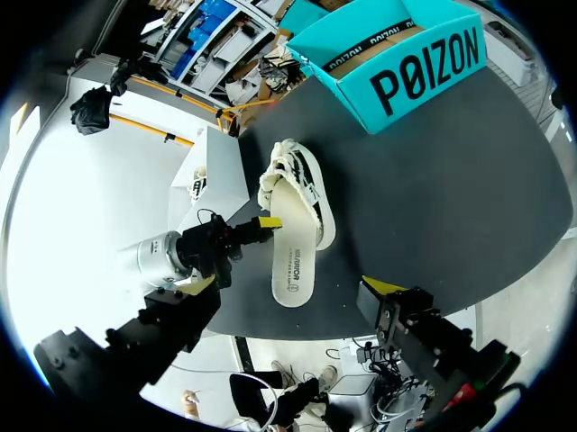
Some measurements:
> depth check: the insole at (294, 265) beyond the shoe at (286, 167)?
no
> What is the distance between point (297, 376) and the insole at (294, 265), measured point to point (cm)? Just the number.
153.6
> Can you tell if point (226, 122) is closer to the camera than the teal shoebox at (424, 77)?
no
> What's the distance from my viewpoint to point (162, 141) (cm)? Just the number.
157.2
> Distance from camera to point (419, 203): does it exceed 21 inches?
no
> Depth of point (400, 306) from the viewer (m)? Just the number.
0.061
